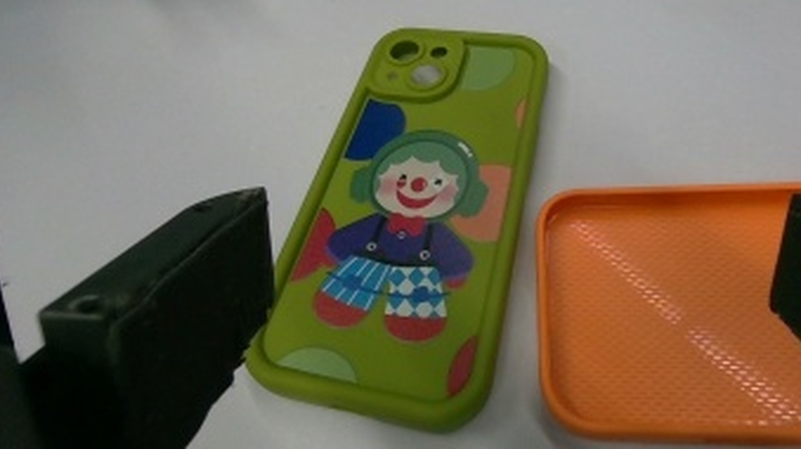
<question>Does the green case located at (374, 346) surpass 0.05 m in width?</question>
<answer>Yes.</answer>
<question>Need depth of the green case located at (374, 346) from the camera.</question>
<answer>0.147 m.</answer>
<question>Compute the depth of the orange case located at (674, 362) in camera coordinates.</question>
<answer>0.144 m.</answer>
